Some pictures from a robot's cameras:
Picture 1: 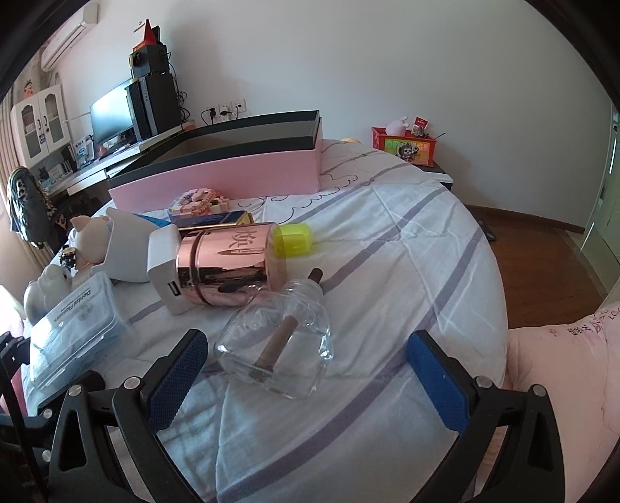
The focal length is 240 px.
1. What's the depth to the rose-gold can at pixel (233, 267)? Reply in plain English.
Close to 4.4 inches.
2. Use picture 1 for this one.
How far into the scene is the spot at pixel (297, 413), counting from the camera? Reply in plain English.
The camera is 3.4 inches from the spot at pixel (297, 413).
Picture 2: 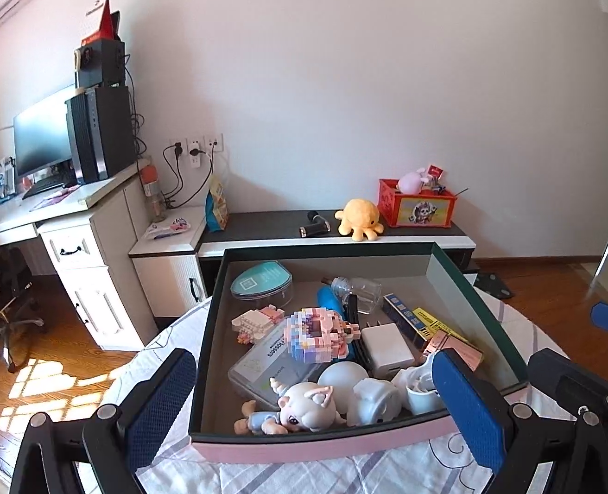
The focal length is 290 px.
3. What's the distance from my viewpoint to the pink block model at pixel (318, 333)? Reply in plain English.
It's about 9.0 inches away.
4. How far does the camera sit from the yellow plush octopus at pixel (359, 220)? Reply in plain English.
It's 44.1 inches away.
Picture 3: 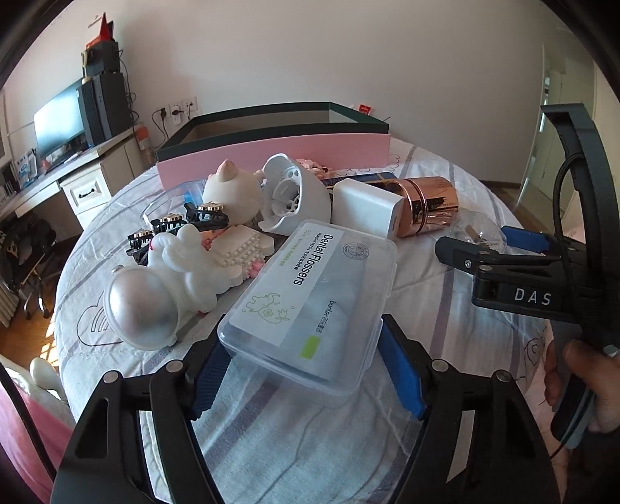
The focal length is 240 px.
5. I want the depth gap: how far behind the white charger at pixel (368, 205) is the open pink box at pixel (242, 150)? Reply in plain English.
It's 3.0 inches deeper.
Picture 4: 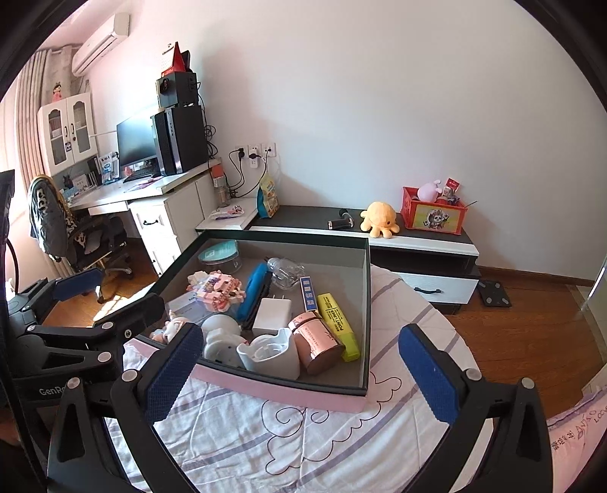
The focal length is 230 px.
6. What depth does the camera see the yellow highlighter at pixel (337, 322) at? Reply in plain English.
The camera is 10.5 inches from the yellow highlighter at pixel (337, 322).
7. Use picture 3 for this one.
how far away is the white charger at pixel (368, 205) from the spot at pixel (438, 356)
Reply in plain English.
approx 4.2 inches
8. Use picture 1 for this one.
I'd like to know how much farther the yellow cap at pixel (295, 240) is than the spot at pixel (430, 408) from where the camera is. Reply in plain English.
3.1 inches, approximately.
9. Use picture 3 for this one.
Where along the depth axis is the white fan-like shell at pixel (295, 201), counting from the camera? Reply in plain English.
About 6.5 inches from the camera.
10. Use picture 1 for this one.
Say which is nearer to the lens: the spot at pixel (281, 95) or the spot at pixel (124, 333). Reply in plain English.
The spot at pixel (124, 333) is in front.
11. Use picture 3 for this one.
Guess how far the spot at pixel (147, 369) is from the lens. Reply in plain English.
The camera is 3.8 inches from the spot at pixel (147, 369).
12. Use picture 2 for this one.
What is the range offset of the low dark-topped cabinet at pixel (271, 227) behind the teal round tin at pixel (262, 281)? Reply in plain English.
About 35.7 inches further away.
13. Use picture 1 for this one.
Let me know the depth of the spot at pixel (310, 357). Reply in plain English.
Looks like 4.2 inches.
